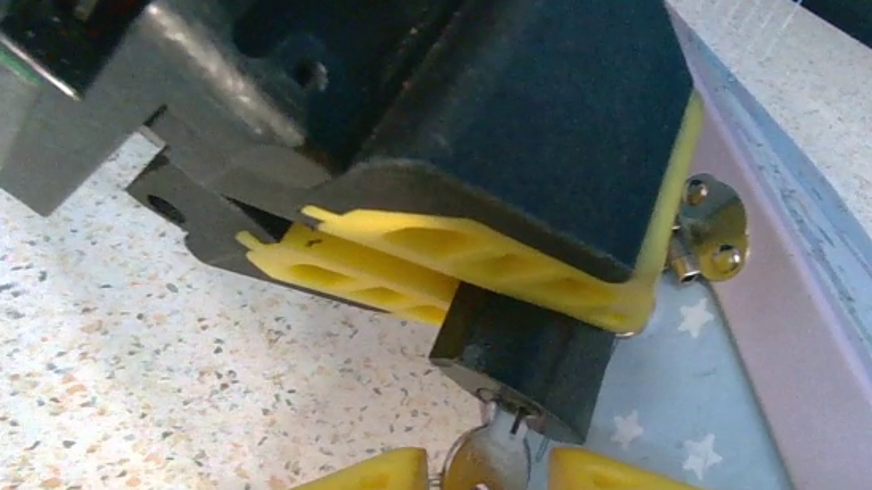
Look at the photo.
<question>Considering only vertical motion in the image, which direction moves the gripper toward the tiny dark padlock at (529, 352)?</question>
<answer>Up.</answer>
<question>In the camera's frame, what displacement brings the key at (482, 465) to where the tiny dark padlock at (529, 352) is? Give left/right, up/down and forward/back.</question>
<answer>Right: 0.7 cm, up: 1.8 cm and back: 0.2 cm.</answer>
